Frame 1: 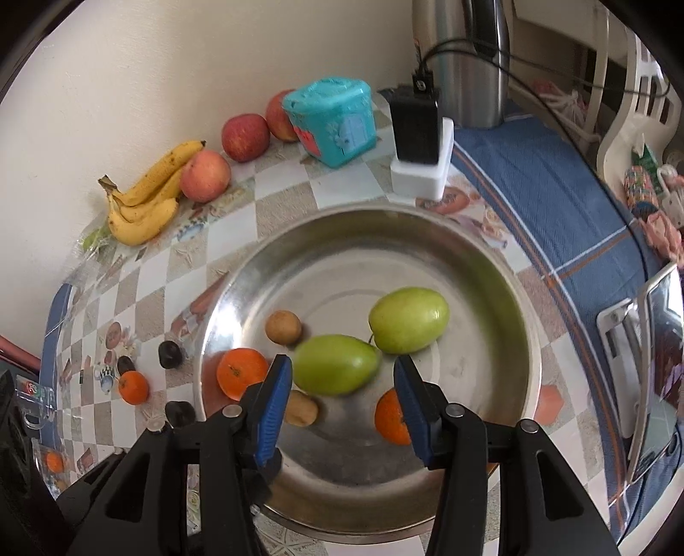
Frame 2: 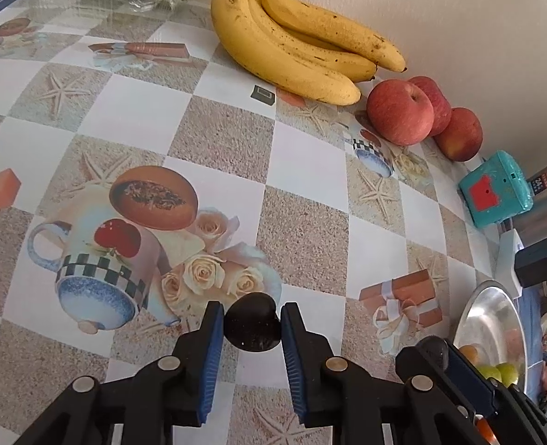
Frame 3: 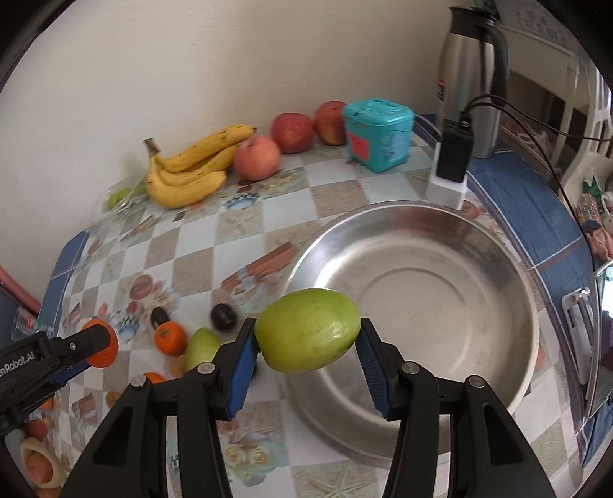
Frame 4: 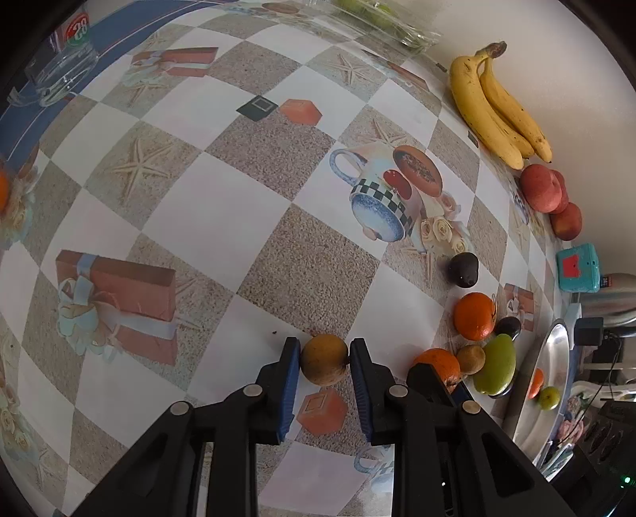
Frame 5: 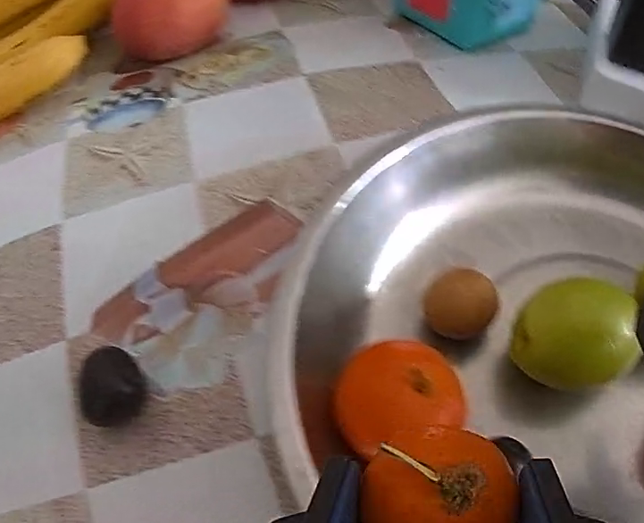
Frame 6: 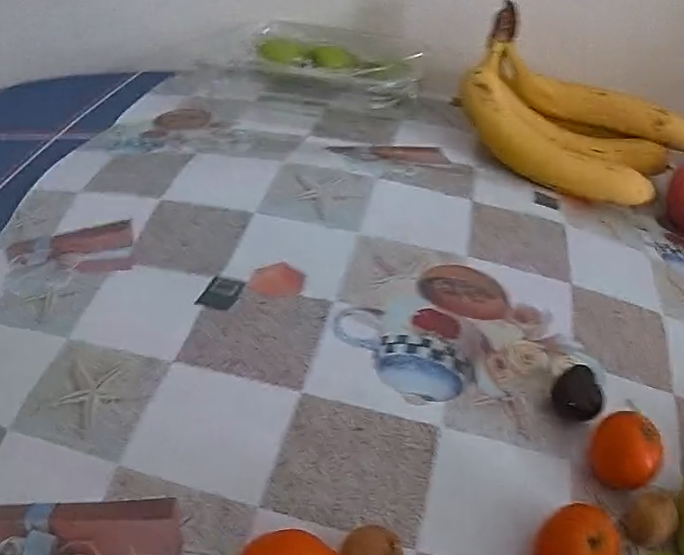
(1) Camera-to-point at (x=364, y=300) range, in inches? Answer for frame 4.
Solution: 5.8 inches
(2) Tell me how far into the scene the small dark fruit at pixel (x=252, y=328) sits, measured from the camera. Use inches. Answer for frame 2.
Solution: 4.5 inches
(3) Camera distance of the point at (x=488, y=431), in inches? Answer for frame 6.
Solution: 9.4 inches
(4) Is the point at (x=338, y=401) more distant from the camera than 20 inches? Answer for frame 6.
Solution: no
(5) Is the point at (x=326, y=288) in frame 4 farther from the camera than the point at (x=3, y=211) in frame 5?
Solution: no
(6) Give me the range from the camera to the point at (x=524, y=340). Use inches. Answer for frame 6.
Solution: 11.1 inches
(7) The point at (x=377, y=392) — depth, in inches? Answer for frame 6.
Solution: 9.9 inches
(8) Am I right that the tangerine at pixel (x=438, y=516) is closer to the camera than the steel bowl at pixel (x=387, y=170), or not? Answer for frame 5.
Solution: yes
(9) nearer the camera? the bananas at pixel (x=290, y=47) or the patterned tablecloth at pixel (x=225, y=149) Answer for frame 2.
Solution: the patterned tablecloth
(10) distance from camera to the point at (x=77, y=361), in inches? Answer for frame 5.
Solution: 7.8 inches
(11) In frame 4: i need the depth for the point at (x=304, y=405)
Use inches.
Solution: 5.0 inches
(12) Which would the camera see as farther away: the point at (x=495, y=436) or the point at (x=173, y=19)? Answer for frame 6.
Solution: the point at (x=173, y=19)
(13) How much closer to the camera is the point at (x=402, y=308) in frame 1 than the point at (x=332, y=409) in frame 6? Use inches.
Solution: 3.7 inches
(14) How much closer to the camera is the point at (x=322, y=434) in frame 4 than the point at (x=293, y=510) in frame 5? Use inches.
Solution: 1.4 inches
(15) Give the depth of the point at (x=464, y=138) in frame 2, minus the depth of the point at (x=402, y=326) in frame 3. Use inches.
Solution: 5.0 inches
